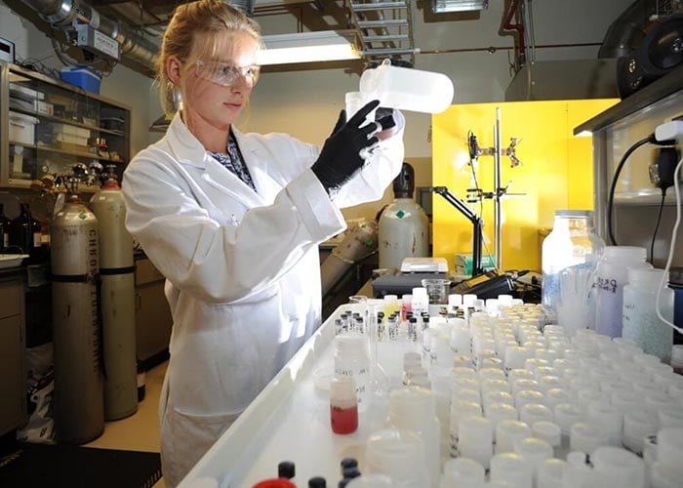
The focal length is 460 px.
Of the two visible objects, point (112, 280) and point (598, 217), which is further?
point (112, 280)

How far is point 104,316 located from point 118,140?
5.49ft

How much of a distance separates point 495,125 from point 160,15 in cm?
292

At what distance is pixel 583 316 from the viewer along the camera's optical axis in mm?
955

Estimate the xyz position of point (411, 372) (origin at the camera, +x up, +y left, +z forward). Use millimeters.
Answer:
(-197, -107, 704)

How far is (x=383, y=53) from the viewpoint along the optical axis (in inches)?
122

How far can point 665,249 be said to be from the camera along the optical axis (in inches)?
55.1

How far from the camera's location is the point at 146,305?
3.27 meters

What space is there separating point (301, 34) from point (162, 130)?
1.96 metres

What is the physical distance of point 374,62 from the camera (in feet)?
10.7

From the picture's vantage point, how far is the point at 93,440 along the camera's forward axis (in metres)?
2.33

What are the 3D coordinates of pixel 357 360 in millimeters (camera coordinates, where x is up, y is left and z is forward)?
(-185, -26, 729)

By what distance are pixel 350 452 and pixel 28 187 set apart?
9.82 feet

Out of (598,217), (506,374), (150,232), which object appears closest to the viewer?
(506,374)

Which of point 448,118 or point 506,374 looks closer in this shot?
point 506,374

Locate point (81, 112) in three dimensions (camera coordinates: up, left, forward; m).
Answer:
(0.92, 1.82, 3.21)

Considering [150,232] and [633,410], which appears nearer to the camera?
[633,410]

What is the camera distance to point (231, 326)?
3.55 feet

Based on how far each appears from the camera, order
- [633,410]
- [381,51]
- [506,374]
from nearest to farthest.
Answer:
[633,410]
[506,374]
[381,51]

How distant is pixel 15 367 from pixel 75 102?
1848mm

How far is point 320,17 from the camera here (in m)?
3.78

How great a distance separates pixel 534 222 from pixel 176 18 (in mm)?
2094

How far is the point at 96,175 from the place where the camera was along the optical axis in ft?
10.8
